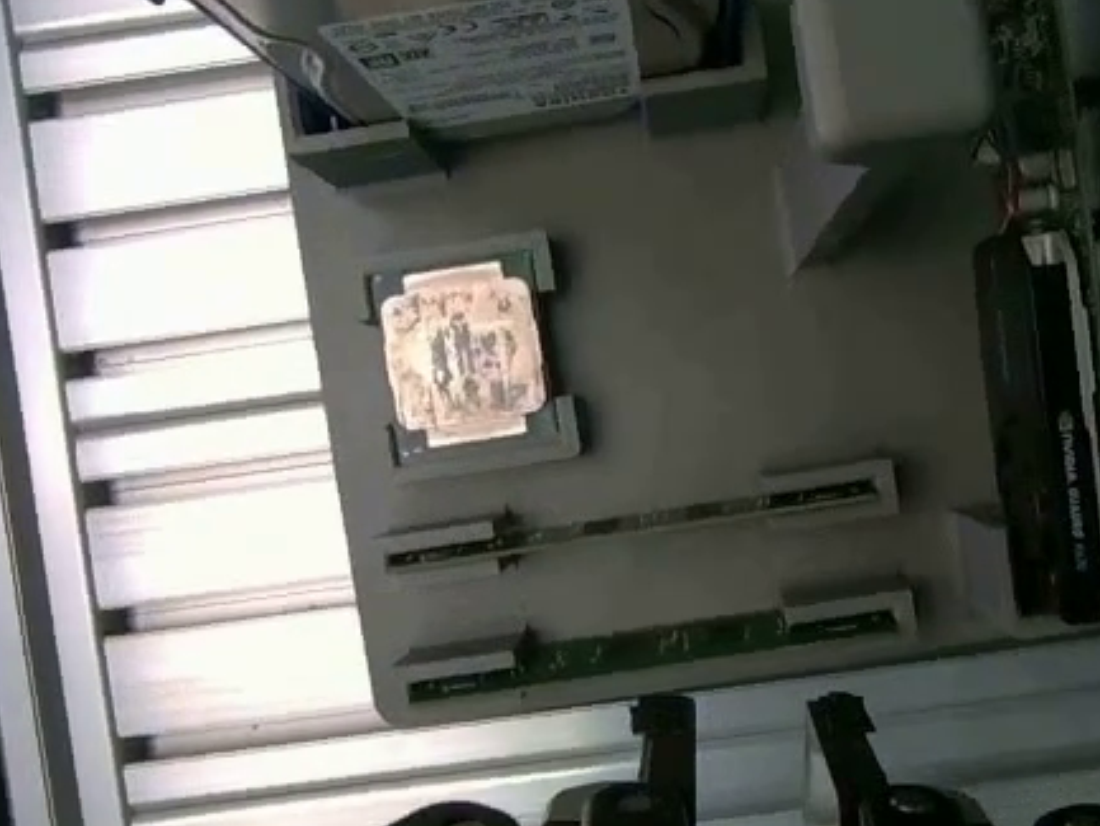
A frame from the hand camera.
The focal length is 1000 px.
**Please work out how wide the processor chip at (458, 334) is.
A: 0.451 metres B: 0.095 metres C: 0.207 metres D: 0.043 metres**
D

